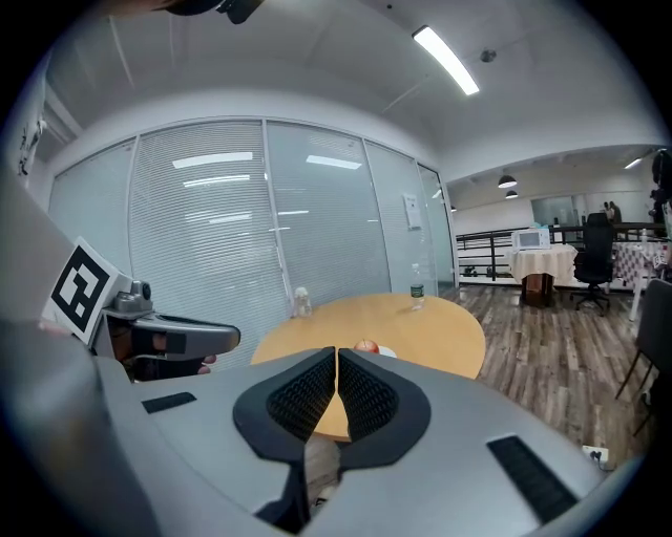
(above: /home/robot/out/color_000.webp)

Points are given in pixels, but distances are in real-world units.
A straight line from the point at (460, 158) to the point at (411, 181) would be 1533 millimetres long.
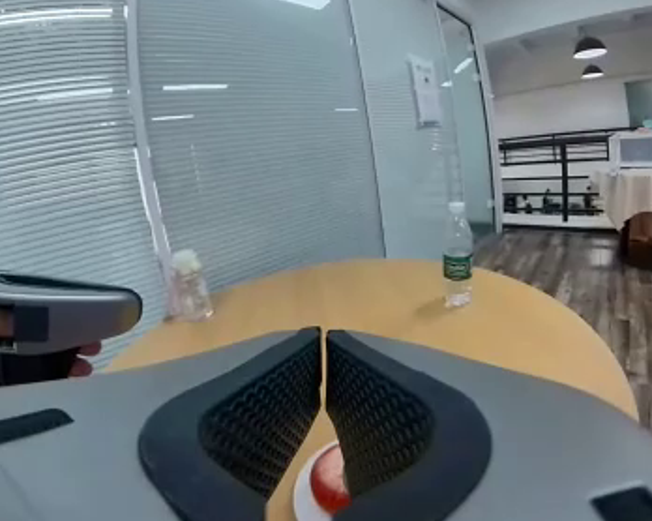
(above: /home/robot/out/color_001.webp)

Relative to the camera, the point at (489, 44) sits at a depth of 2170 millimetres.
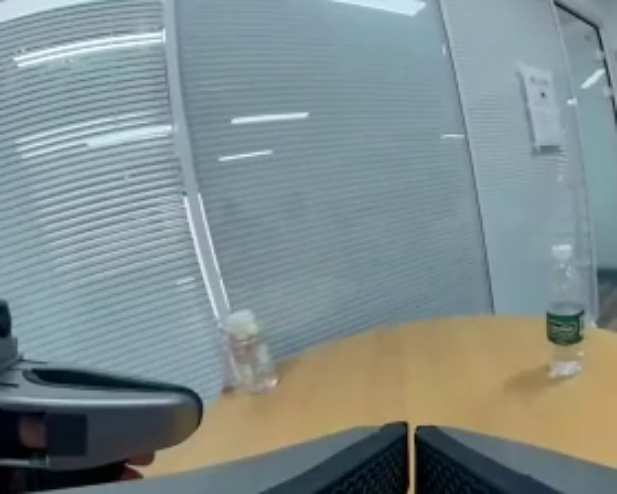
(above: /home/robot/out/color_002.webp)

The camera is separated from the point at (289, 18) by 1001 millimetres.
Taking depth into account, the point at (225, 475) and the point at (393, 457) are 50 millimetres apart.
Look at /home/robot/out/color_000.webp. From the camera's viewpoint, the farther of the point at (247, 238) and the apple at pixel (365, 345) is the point at (247, 238).
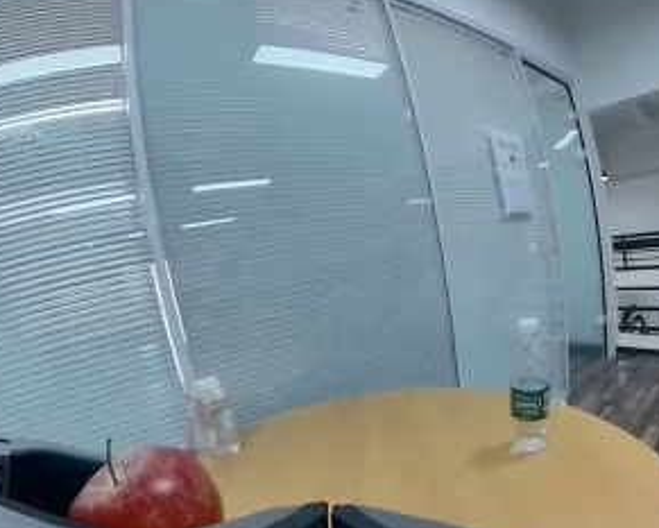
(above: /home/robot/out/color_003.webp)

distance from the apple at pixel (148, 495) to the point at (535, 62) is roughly 2925 millimetres
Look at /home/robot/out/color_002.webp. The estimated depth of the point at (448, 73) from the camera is 1209 millimetres.
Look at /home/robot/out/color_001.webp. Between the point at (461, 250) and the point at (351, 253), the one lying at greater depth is the point at (351, 253).
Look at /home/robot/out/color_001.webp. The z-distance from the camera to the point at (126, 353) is 607 millimetres.
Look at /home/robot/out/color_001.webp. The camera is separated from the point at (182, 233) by 882 millimetres.
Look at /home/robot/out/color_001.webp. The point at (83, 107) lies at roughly 593 millimetres from the camera.
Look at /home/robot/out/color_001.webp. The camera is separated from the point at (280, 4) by 867 millimetres.
